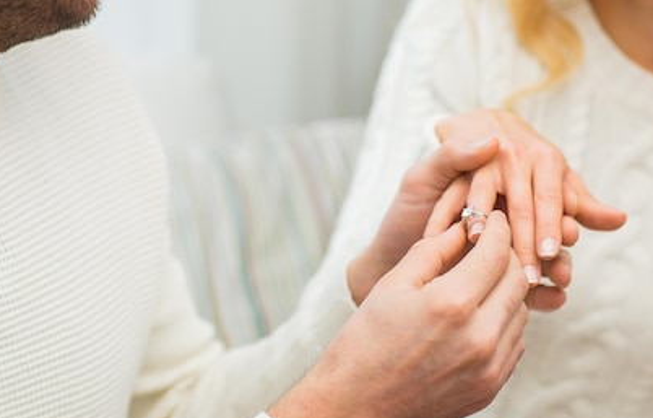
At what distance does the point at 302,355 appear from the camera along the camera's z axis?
1280mm

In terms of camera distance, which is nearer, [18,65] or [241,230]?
[18,65]

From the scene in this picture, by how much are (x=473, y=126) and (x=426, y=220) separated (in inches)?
4.5

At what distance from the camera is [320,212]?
199 cm

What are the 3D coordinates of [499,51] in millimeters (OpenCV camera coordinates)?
(221, -201, 1558)

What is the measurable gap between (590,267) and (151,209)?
54cm

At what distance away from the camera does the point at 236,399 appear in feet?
4.30

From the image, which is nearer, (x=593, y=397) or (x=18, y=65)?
(x=18, y=65)

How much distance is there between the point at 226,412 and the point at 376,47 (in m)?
1.57

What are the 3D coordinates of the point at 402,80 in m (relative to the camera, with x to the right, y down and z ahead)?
(0.10, -0.16, 1.56)

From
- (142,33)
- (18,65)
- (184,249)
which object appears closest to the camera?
(18,65)

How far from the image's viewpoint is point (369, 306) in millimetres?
1032

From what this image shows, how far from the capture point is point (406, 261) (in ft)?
3.47

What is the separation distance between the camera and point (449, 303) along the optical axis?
98cm

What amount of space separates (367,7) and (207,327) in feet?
4.74

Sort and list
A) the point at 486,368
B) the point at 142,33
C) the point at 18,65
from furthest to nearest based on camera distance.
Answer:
the point at 142,33 → the point at 18,65 → the point at 486,368

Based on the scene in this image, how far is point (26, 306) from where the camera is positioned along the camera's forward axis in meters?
1.10

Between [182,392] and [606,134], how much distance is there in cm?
62

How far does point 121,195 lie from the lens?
4.09ft

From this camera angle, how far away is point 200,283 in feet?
5.99

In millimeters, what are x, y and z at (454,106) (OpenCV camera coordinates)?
(158, -127, 1518)

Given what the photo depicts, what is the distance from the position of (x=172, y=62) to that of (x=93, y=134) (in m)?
0.82
